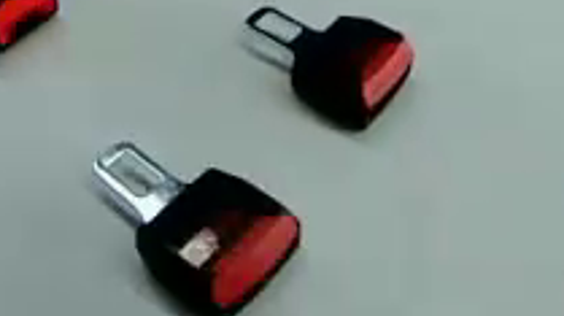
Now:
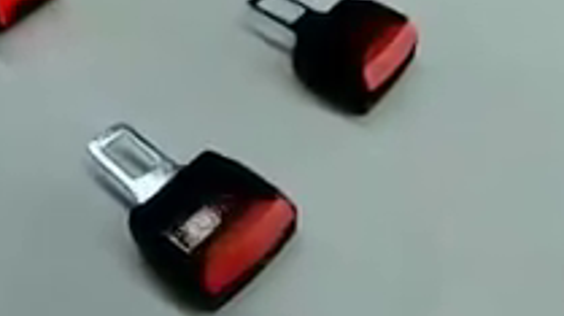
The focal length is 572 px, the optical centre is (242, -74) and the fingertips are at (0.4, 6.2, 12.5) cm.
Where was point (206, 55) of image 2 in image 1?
[204, 74]
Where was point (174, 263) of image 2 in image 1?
[182, 278]
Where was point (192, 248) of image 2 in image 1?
[200, 263]
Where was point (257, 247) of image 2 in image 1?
[263, 262]
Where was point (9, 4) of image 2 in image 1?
[7, 23]
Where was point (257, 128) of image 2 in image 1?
[257, 146]
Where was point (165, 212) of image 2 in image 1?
[172, 228]
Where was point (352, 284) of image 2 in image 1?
[353, 298]
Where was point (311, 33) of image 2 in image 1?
[309, 52]
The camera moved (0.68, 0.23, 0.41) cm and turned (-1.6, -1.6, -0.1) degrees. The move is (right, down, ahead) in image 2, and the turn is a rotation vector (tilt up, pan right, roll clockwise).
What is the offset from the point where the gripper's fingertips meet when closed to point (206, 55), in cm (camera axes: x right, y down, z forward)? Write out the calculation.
In image 1: (204, 74)
Lens distortion: small
Corrected for the turn = (204, 74) rotated by (1.6, 1.6, 0.1) degrees = (220, 57)
Disparity in x = 220 - 206 = 14 px
Pixels from centre = 220 - 242 = -22 px
Depth = (focal length * move right - pixels from centre * move ahead) / disparity = (572 * 0.68 - (-22) * 0.41) / 14 = (388.96 - (-9.02)) / 14 = 397.98 / 14 = 28.4 cm
Right of the camera = (x - centre x) * depth / focal length = (206 - 242) * 28.4 / 572 = -1.8 cm
Down from the camera = (y - centre y) * depth / focal length = (55 - (-74)) * 28.4 / 572 = 6.4 cm
Offset = (right, down, depth) - fingertips = (-1.8, 6.4, 28.4) - (0.4, 6.2, 12.5) = (-2.2, 0.2, 15.9) cm
Between the fingers? no
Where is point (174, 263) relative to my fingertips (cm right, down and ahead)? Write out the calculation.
In image 1: (182, 278)
Lens distortion: large, but it has little effect on this depth
Corrected for the turn = (182, 278) rotated by (1.6, 1.6, 0.1) degrees = (198, 255)
Disparity in x = 198 - 174 = 24 px
Pixels from centre = 198 - 242 = -44 px
Depth = (focal length * move right - pixels from centre * move ahead) / disparity = (572 * 0.68 - (-44) * 0.41) / 24 = (388.96 - (-18.04)) / 24 = 407 / 24 = 17.0 cm
Right of the camera: about -2.3 cm
Down from the camera: about 11.5 cm
Offset = (right, down, depth) - fingertips = (-2.3, 11.5, 17.0) - (0.4, 6.2, 12.5) = (-2.7, 5.3, 4.5) cm
Between the fingers? no
